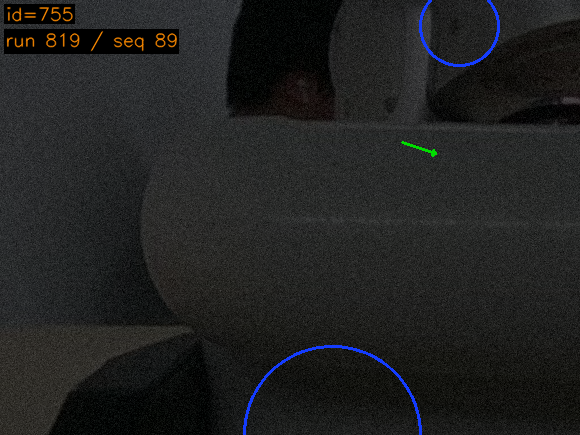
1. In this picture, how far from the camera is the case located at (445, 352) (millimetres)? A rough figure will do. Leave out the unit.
77
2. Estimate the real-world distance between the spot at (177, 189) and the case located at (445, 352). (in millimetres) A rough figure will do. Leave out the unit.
28
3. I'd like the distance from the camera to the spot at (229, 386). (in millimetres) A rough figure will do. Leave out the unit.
93
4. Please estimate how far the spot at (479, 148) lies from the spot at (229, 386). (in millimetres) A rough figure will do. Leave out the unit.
36
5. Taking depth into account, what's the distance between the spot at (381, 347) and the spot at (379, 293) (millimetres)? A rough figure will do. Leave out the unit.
5
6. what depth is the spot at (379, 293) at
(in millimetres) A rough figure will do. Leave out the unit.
76
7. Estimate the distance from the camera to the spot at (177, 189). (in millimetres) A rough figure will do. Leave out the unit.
84
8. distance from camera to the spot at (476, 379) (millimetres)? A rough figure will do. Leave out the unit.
83
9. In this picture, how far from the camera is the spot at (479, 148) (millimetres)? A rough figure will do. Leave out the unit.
79
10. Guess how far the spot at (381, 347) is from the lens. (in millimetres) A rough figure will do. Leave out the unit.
78
